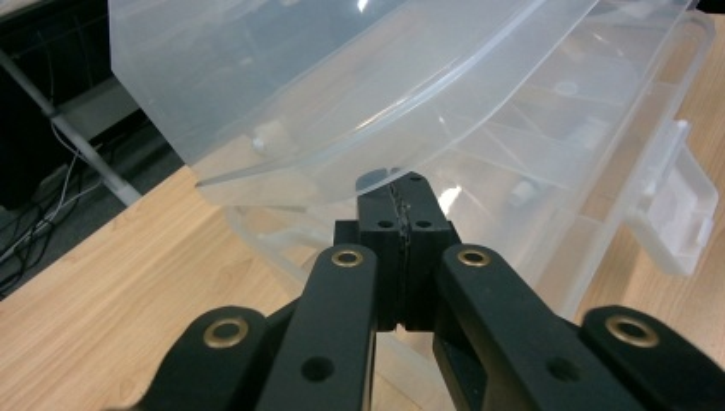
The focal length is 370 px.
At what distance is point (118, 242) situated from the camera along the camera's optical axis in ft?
1.193

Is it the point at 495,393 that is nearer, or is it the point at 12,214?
the point at 495,393

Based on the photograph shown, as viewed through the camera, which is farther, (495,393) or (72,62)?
(72,62)

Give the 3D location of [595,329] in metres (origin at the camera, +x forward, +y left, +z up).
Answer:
(0.059, -0.037, -0.020)

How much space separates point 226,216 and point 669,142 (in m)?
0.319

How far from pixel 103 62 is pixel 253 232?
5.529 ft

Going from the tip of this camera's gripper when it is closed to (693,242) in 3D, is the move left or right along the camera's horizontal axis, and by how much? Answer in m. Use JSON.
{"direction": "right", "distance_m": 0.169}

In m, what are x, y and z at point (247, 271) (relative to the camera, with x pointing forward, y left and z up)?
(0.311, 0.097, -0.055)

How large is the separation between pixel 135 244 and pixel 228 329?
357 mm

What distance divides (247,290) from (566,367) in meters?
0.279

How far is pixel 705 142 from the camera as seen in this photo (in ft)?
1.028

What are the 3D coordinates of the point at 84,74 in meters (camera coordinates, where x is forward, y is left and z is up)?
(1.513, 1.144, 0.541)

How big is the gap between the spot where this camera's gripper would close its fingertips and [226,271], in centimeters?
24.5

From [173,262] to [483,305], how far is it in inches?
13.08

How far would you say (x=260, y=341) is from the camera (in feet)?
0.193

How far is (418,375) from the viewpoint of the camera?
0.230 meters

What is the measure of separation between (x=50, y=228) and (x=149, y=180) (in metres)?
0.402

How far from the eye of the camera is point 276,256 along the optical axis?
30.3 cm

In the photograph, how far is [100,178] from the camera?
1604mm

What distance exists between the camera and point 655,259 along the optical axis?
19.0 cm

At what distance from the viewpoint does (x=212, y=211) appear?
0.369 m

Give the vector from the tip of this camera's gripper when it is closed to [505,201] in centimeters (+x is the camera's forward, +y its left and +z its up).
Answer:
(20.2, -11.1, 0.6)

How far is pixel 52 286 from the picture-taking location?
0.340 m

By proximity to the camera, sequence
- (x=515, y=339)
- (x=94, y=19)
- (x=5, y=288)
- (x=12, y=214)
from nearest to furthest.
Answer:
1. (x=515, y=339)
2. (x=5, y=288)
3. (x=94, y=19)
4. (x=12, y=214)

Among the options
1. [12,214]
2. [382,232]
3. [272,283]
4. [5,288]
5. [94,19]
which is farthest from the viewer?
[12,214]

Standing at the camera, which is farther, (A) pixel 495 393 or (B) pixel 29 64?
(B) pixel 29 64

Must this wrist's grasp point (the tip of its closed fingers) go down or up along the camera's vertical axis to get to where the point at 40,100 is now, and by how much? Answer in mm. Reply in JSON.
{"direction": "up", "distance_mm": 349}
